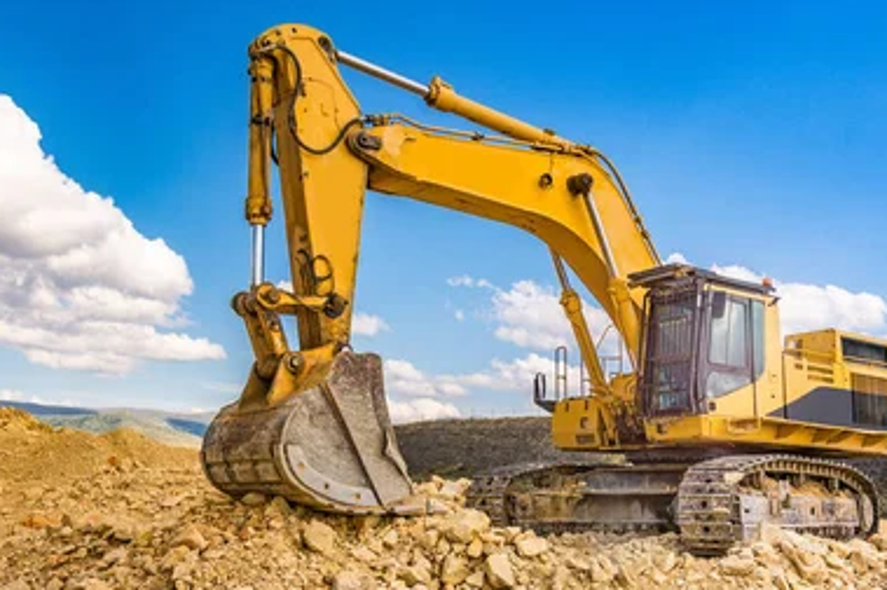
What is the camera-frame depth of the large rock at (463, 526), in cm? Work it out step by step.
Edge pixels: (437, 526), (490, 526)
Actual size parallel to the image plane ≈ 33.3 cm
Apparent size = 490 - 437 = 53 px
Focal length ≈ 1010 px
Depth = focal length × actual size / apparent size = 1010 × 33.3 / 53 = 634.6 cm
